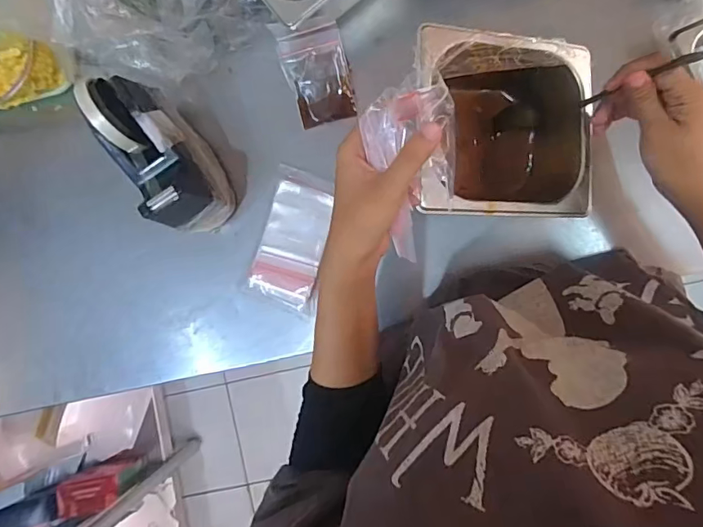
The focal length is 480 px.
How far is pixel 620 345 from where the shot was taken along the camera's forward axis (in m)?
0.288

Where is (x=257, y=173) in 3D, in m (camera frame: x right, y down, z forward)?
(-0.110, -0.110, 0.578)

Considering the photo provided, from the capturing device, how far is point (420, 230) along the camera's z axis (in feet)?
1.775

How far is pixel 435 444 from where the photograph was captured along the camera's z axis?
26.0 centimetres

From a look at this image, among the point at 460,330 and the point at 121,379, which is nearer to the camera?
the point at 460,330

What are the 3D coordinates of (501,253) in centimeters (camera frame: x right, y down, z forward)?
(16.8, -1.3, 52.6)

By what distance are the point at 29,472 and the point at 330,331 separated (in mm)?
1579

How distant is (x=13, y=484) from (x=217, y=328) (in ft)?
4.390

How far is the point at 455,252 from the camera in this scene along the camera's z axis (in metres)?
0.537

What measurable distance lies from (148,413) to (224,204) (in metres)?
1.152

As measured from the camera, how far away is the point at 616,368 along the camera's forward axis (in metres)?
0.262

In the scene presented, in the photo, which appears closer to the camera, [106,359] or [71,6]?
[71,6]

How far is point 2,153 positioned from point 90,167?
13.1 cm

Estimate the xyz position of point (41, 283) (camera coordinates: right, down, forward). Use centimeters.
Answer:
(-40.8, 2.0, 68.7)

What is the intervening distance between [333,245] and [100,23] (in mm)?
279

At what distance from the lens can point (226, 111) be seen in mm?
585

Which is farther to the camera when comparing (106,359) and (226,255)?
(106,359)

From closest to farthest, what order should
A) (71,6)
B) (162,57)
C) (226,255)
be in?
(71,6) < (162,57) < (226,255)

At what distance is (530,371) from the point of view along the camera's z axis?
10.98 inches

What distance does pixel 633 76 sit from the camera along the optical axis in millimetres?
338

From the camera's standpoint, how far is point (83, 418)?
4.797ft

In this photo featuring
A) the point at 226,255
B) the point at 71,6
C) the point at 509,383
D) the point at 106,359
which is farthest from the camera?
the point at 106,359

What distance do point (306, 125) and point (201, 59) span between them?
0.136m
